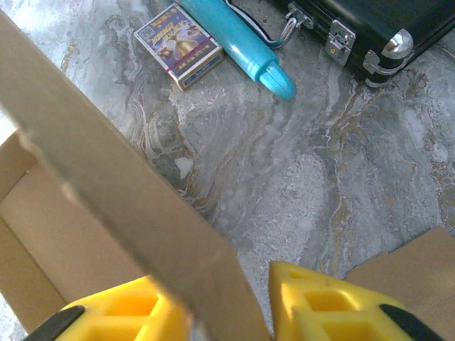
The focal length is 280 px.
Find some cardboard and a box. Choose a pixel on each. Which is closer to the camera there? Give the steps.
Cardboard: pixel (416, 275), depth ~ 22.0 cm
Box: pixel (185, 50), depth ~ 29.2 cm
Comparison: 22.0 < 29.2
Closer: cardboard
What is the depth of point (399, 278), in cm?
22.1
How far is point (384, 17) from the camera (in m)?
0.22
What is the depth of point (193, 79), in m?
0.30
